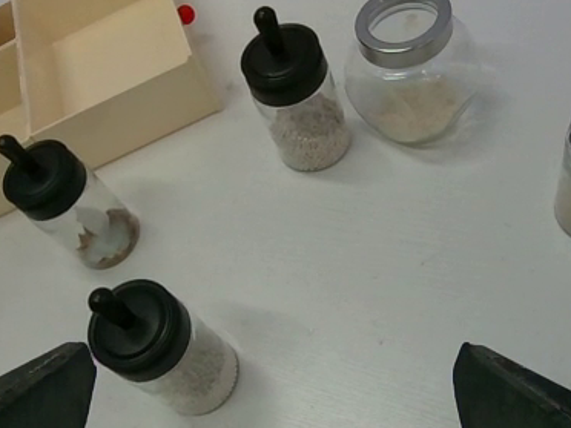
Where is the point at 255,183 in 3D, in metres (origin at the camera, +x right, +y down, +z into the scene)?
(-0.026, -0.026, 0.536)

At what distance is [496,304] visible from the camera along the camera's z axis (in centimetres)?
42.0

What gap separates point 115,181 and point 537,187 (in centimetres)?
37.5

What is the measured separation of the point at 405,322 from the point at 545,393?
0.33 metres

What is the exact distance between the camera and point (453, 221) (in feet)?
1.52

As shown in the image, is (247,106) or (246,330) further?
(247,106)

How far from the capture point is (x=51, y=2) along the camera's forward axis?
2.262ft

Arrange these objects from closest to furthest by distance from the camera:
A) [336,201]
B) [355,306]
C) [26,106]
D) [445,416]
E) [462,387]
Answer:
[462,387] → [445,416] → [355,306] → [336,201] → [26,106]

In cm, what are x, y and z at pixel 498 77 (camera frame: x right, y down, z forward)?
(17.8, -11.4, 52.2)

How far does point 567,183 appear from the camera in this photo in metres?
0.40

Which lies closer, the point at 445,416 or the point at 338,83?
the point at 445,416

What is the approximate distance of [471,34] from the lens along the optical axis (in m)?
0.56

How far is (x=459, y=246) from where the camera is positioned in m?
0.45

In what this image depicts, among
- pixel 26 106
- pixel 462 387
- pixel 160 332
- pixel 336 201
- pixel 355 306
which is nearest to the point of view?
pixel 462 387

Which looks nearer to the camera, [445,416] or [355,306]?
[445,416]

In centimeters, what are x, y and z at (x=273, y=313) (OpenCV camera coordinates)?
(-0.9, 7.7, 46.4)

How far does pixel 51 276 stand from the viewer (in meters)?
0.55

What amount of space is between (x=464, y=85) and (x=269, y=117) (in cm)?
15.0

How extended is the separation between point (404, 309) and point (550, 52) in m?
0.26

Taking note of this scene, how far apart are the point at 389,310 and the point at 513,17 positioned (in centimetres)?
29.6

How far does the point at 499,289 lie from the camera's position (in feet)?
1.39

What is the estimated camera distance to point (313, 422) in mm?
410

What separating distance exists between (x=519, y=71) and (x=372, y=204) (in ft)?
0.56
